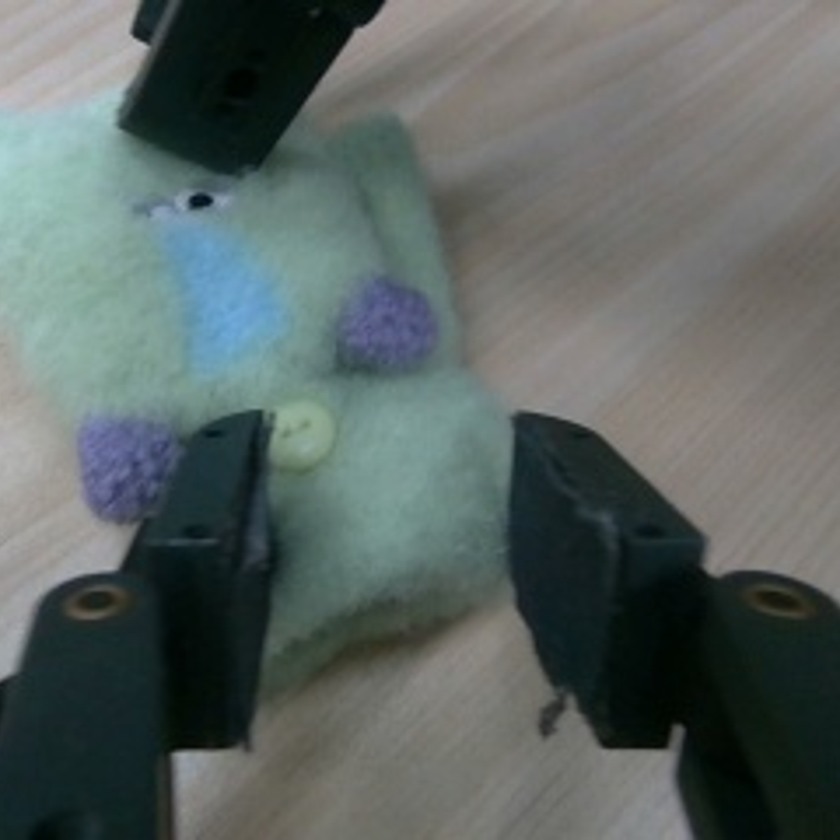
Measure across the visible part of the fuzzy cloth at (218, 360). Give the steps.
Actual span: about 6.8 cm
Opposite edges: (71, 421), (444, 268)
Apparent span = sqrt((444 - 71)^2 + (421 - 268)^2) = 403 px
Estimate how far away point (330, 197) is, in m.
0.127
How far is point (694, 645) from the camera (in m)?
0.069
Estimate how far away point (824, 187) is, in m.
0.153
